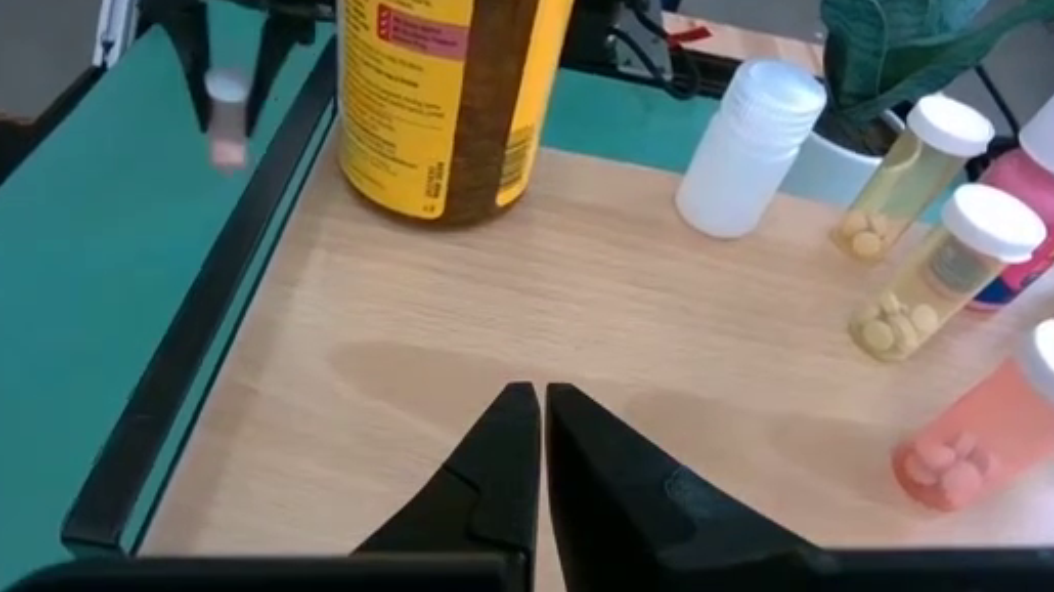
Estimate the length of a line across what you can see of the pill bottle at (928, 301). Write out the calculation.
Real span ≈ 6.3 cm
Edge pixels: (881, 359), (1014, 198)
Span in pixels = √((1014 − 881)² + (359 − 198)²) = 209 px
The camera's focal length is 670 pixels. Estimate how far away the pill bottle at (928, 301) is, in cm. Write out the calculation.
Distance = focal length × real span / span in pixels = 670 × 6.3 / 209 = 20.2 cm
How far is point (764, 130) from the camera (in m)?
0.226
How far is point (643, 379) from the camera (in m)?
0.208
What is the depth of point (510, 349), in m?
0.208
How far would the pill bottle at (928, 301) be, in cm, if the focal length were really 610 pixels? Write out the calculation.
Distance = focal length × real span / span in pixels = 610 × 6.3 / 209 = 18.4 cm
